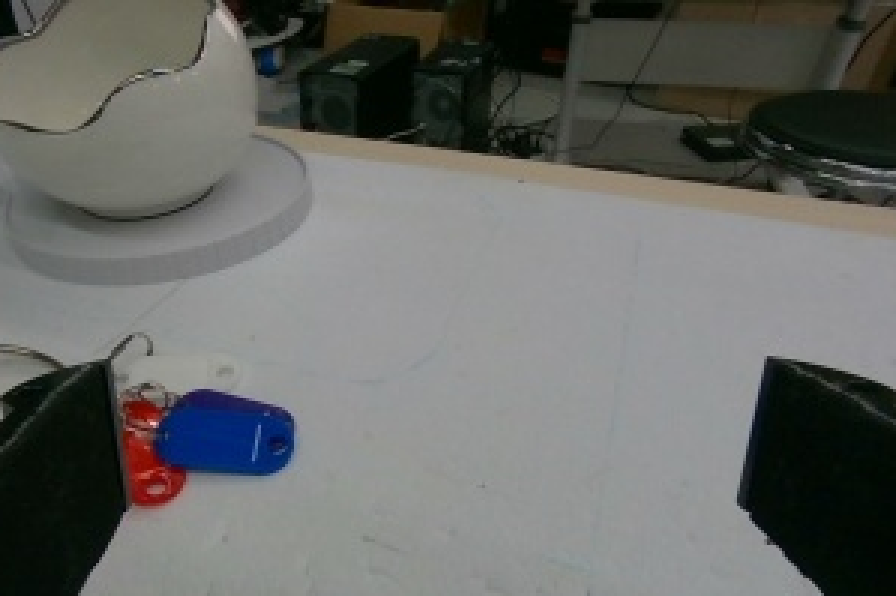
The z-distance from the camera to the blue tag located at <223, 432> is 22 centimeters.
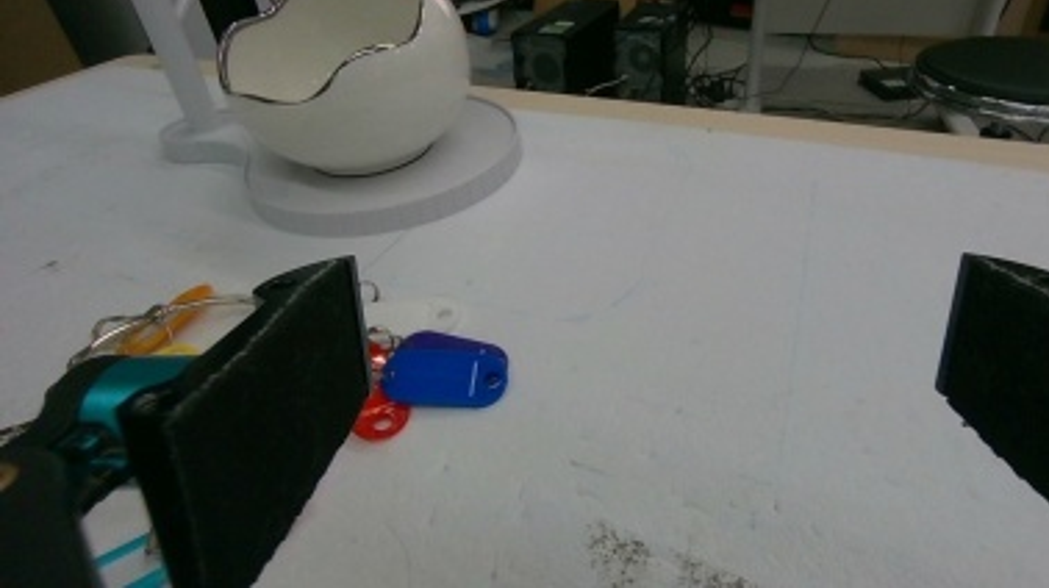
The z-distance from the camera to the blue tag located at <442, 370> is 22 centimeters.
